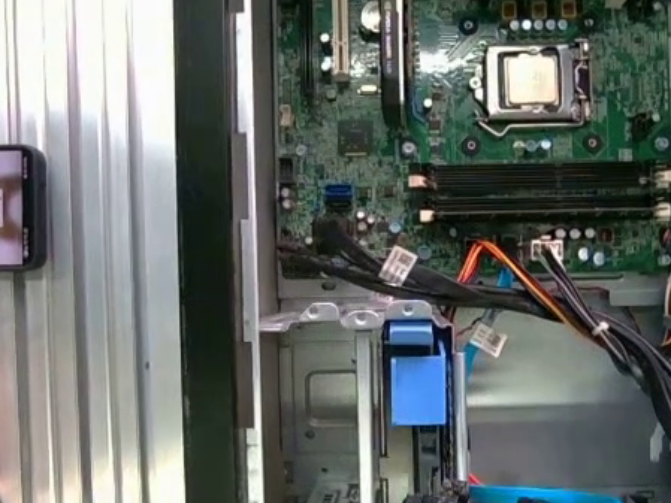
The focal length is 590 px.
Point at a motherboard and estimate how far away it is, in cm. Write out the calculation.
Location: (474, 91)
Endpoints: (278, 99), (670, 99)
Span in pixels = 670 - 278 = 392 px
Real span ~ 24.3 cm
Distance = focal length * real span / span in pixels = 590 * 24.3 / 392 = 36.6 cm
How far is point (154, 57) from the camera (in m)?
0.382
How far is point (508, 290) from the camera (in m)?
0.319
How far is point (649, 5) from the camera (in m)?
0.363
